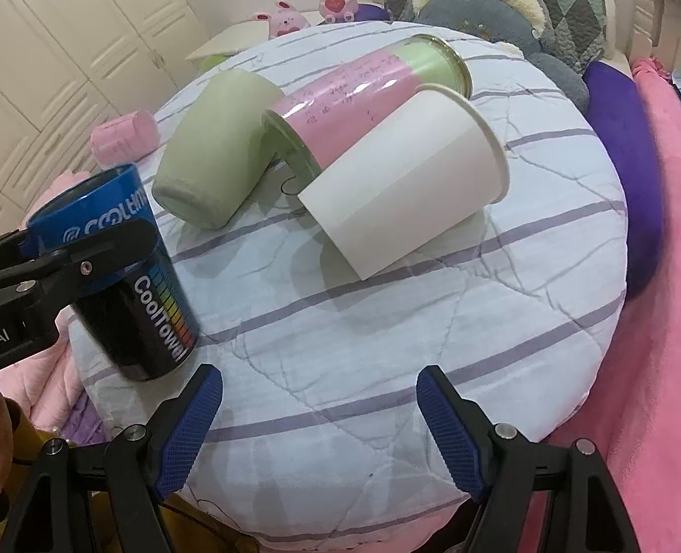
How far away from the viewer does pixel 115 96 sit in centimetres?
123.2

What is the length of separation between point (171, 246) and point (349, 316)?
154mm

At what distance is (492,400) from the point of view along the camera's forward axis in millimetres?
125

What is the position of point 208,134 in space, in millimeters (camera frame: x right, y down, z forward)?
(-81, -90, 169)

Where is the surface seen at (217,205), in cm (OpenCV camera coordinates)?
(-7.6, -4.5, 18.1)

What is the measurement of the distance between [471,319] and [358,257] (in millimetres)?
64

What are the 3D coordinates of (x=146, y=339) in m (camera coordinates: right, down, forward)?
(-0.093, 0.030, 0.127)

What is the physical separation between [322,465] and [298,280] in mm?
100

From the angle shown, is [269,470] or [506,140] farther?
[506,140]

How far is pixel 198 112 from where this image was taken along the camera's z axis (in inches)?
6.90

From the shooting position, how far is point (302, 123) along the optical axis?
14.8 centimetres

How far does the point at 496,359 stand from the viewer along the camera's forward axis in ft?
0.431

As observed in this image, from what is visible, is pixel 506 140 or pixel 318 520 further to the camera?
pixel 506 140

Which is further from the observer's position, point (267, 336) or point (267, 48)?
point (267, 48)

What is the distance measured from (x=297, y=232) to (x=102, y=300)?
11.9cm

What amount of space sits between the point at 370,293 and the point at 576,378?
122 mm

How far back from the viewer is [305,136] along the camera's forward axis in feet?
0.488

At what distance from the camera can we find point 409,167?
119 mm

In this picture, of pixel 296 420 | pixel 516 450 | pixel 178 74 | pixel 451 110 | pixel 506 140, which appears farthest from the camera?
pixel 178 74

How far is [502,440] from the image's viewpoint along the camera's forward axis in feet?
0.226

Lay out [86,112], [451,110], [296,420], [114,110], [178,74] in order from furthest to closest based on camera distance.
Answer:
[178,74] → [114,110] → [86,112] → [296,420] → [451,110]

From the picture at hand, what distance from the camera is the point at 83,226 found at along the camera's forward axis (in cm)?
9.0

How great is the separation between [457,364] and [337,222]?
8.4 centimetres
